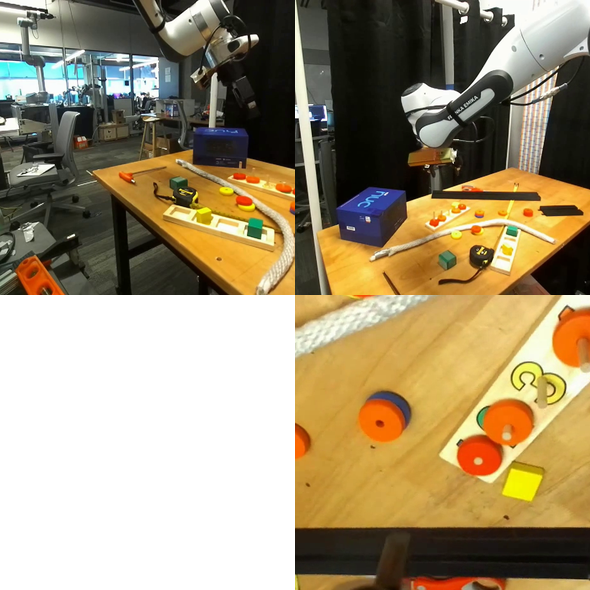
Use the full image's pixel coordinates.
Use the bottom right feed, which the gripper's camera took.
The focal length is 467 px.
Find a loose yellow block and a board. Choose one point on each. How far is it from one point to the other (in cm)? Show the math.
Loose yellow block: at (523, 481), depth ≈ 40.2 cm
Board: at (500, 390), depth ≈ 34.1 cm
Gap in the image plane ≈ 7.0 cm
Depth gap = 40.2 - 34.1 = 6.1 cm
Distance = √(gap in the image plane² + depth gap²) = √(7.0² + 6.1²) = 9.3 cm
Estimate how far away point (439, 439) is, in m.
0.397
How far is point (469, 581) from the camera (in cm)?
52.0
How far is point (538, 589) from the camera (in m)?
0.528
